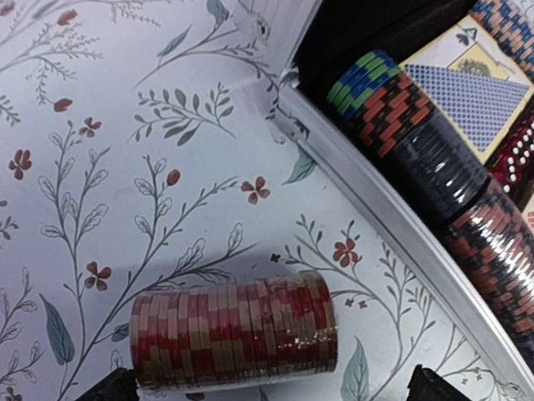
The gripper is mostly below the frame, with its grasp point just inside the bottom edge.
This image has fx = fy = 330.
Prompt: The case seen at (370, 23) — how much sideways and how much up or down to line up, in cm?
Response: Right: 4.4 cm, up: 11.5 cm.

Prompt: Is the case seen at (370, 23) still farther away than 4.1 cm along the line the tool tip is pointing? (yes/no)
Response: Yes.

